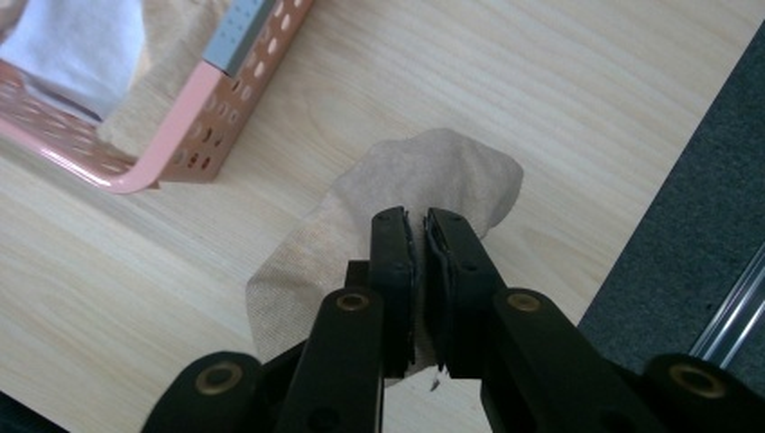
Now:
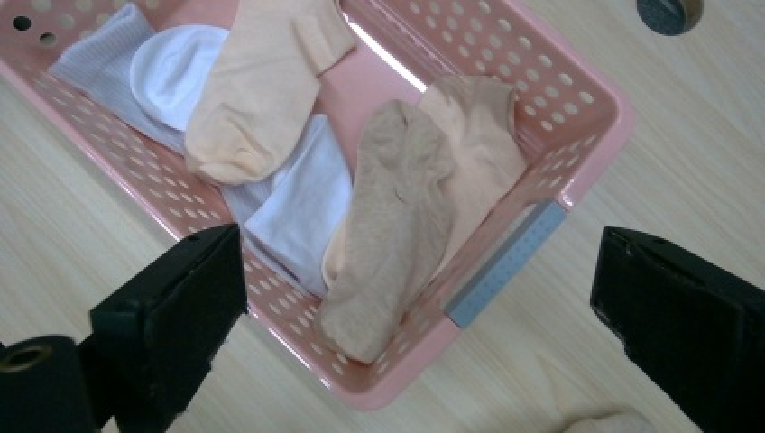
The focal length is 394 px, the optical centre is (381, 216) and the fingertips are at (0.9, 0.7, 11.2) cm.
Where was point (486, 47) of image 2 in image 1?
out of view
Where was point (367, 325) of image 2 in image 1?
[143, 118]
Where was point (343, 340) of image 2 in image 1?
[121, 140]
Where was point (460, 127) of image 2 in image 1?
out of view
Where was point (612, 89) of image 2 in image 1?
out of view
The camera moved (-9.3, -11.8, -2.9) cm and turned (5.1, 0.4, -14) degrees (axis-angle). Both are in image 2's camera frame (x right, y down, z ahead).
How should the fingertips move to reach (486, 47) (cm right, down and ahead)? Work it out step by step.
Same point in image 1: out of view, so can't triangulate
Estimated depth: about 24.6 cm
Right of the camera = (x - centre x) * depth / focal length = (486 - 381) * 24.6 / 394 = 6.6 cm
Down from the camera = (y - centre y) * depth / focal length = (47 - 216) * 24.6 / 394 = -10.6 cm
Offset = (right, down, depth) - fingertips = (6.6, -10.6, 24.6) - (0.9, 0.7, 11.2) = (5.7, -11.3, 13.4) cm
Between the fingers? no
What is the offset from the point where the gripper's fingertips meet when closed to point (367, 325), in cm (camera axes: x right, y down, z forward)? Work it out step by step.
Same point in image 1: (143, 118)
Lens distortion: small
Corrected for the turn = (143, 118) rotated by (-5.1, -0.4, 14) degrees = (171, 100)
Disparity in y = 100 - 325 = -225 px
Pixels from centre = 100 - 216 = -116 px
Depth = (focal length * move down - pixels from centre * move ahead) / disparity = (394 * (-11.8) - (-116) * (-2.9)) / (-225) = (-4649.2 - 336.4) / (-225) = -4985.6 / (-225) = 22.2 cm
Right of the camera = (x - centre x) * depth / focal length = (367 - 381) * 22.2 / 394 = -0.8 cm
Down from the camera = (y - centre y) * depth / focal length = (325 - 216) * 22.2 / 394 = 6.1 cm
Offset = (right, down, depth) - fingertips = (-0.8, 6.1, 22.2) - (0.9, 0.7, 11.2) = (-1.7, 5.4, 11.0) cm
Between the fingers? no
